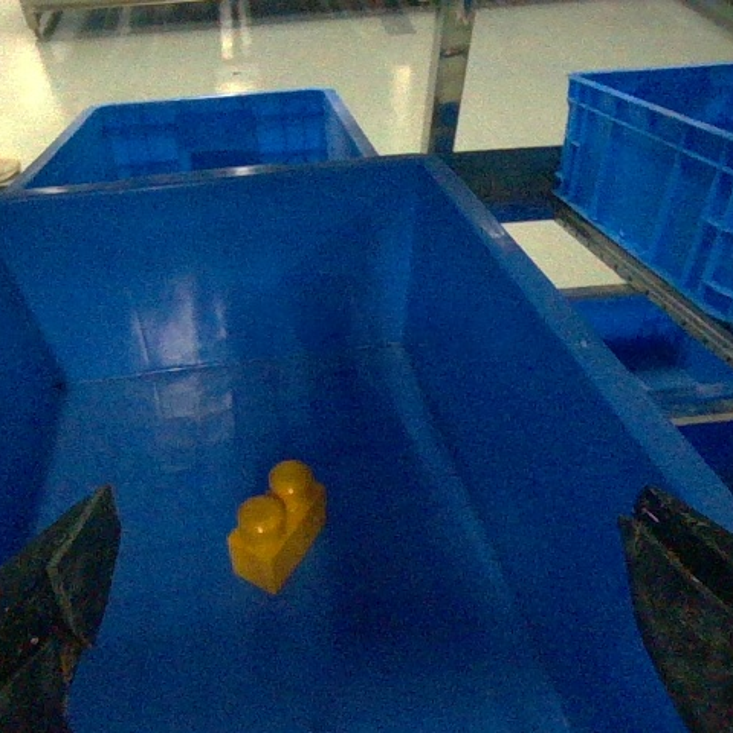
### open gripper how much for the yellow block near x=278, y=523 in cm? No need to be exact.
7cm

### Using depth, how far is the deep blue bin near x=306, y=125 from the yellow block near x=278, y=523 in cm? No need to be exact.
64cm

